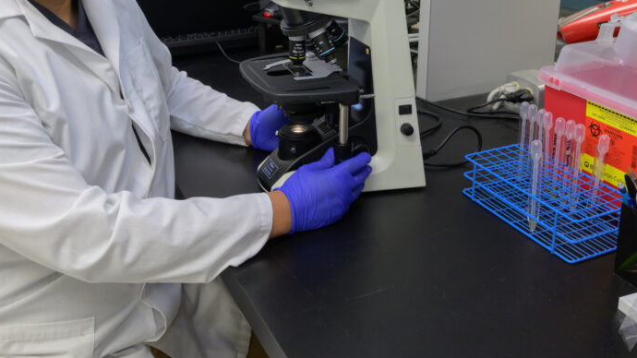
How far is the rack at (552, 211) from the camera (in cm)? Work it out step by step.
Endpoints: (467, 159), (617, 238)
True size ≈ 26.1 cm
Apparent size = √((617 - 467)² + (238 - 159)²) = 170 px
Focal length ≈ 740 px
Distance = focal length × true size / apparent size = 740 × 26.1 / 170 = 113.6 cm
